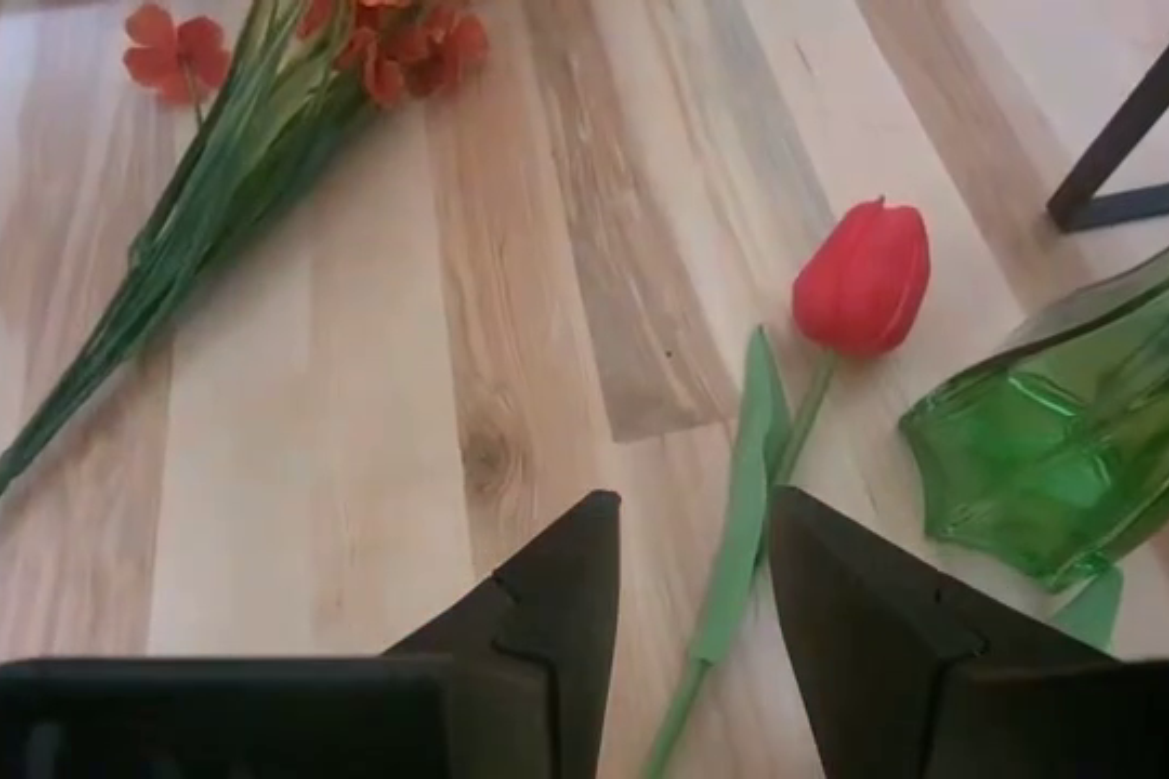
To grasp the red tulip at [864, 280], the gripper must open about 0.031m.
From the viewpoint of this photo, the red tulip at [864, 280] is 0.189m away.
